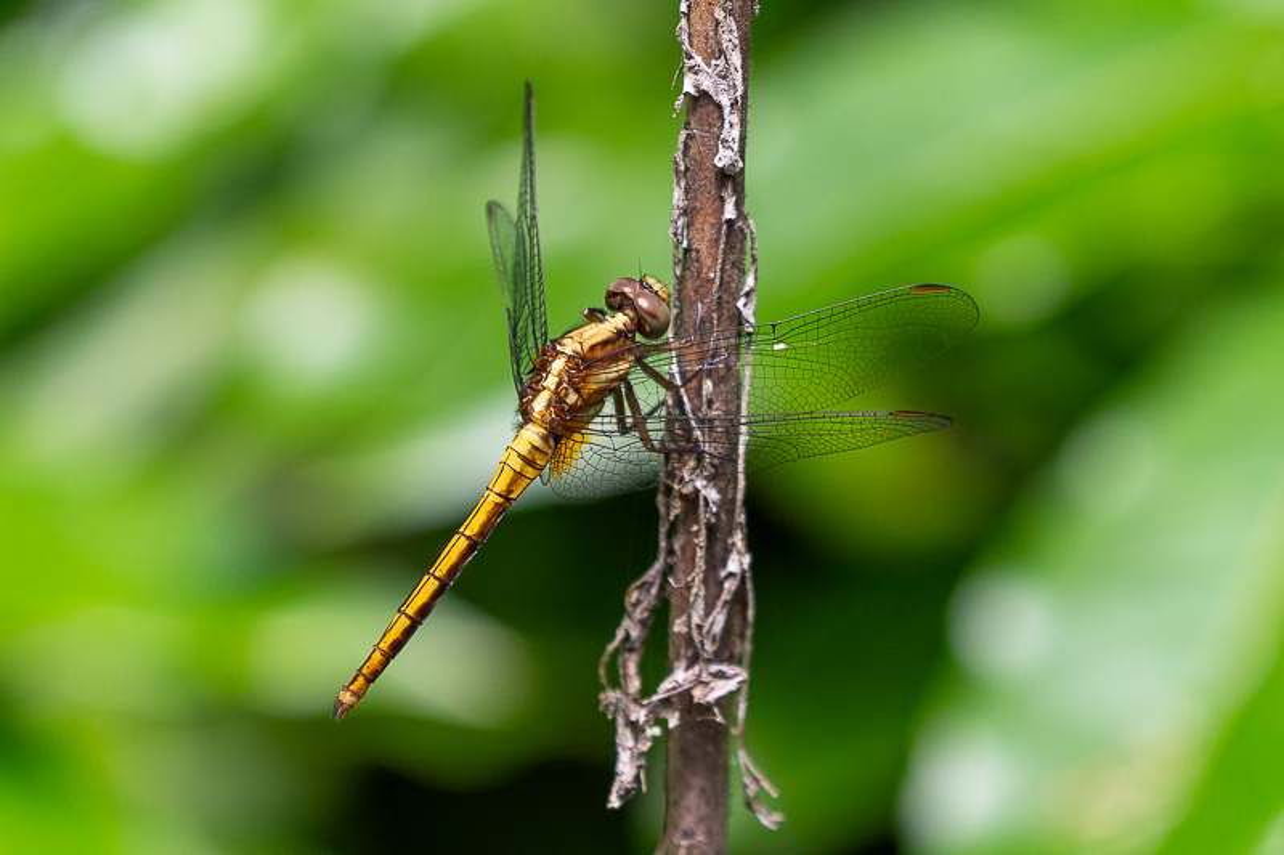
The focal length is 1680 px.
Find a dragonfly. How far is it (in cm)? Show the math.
Position in the image: (636, 382)
Edge pixels: (342, 690), (968, 300)
Apparent size = √((968 − 342)² + (690 − 300)²) = 738 px
True size ≈ 5.3 cm
Depth = focal length × true size / apparent size = 1680 × 5.3 / 738 = 12.1 cm
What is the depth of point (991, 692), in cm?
11.9
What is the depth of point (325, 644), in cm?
14.0
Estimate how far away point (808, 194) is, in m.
0.14
